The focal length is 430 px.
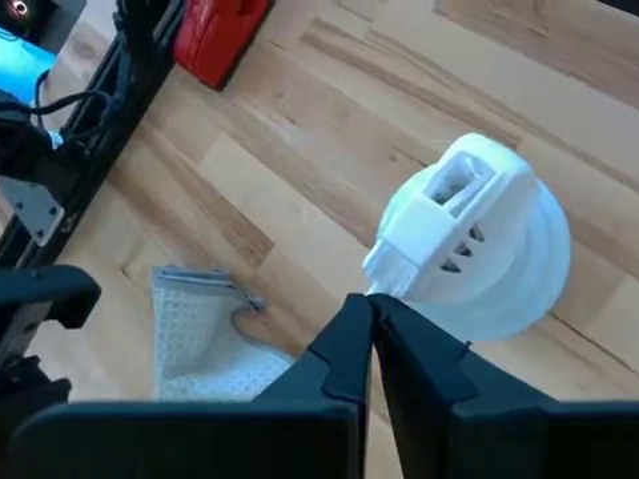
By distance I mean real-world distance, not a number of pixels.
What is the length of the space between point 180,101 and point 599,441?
0.465 meters

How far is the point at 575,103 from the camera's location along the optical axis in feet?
0.912

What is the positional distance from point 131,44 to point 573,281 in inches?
16.88

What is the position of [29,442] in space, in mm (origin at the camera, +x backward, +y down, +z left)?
(-35, 16, 23)

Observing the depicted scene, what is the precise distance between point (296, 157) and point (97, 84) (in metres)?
0.267

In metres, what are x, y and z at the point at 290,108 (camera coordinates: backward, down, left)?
(-0.379, -0.114, 0.025)

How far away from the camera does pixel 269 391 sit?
0.201 ft

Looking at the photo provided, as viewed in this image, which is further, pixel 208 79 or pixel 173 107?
pixel 173 107

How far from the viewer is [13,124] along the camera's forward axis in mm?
397

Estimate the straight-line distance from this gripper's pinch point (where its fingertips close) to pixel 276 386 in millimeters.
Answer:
51

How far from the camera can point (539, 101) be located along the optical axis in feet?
0.946

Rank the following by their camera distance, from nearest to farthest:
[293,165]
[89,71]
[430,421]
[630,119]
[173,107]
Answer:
[430,421]
[630,119]
[293,165]
[173,107]
[89,71]

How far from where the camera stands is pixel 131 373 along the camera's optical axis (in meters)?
0.427

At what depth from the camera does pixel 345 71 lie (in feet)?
1.178

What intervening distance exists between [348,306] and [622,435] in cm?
6.4

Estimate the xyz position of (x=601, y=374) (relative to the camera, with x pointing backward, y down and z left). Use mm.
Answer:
(-254, 83, -173)

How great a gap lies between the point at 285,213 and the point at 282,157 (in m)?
0.050

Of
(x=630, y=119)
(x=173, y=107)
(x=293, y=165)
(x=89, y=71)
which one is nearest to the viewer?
(x=630, y=119)

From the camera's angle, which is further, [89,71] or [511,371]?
[89,71]

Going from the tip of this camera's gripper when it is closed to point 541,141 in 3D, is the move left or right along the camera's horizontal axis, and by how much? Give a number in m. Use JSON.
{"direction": "right", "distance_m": 0.135}

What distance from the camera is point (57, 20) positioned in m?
1.891

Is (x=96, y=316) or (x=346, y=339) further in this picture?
(x=96, y=316)

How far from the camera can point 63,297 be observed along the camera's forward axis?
19.4 cm

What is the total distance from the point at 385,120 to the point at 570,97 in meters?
0.130

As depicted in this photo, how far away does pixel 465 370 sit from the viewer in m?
0.066

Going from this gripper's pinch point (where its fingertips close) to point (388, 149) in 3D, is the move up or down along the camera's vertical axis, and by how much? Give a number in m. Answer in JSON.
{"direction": "up", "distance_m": 0.090}

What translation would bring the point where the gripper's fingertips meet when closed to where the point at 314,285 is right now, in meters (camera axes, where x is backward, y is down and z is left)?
(-0.239, 0.017, 0.018)
